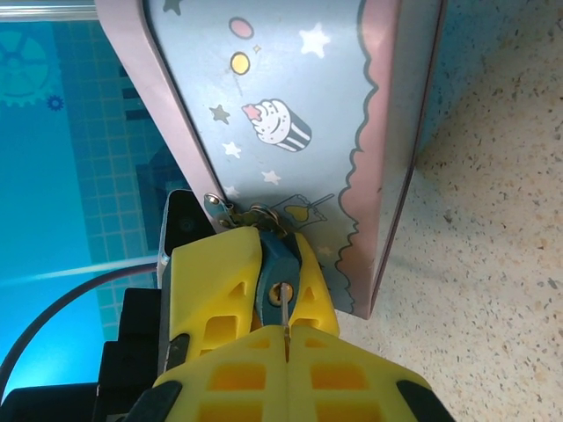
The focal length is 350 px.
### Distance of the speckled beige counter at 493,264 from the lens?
around 184 mm

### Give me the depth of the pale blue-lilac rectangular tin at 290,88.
around 89 mm

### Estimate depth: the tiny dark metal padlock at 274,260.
around 107 mm

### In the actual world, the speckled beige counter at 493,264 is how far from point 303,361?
around 158 mm

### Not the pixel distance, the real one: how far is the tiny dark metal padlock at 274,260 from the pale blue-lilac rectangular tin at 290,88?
around 50 mm

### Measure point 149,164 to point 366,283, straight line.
around 637 mm

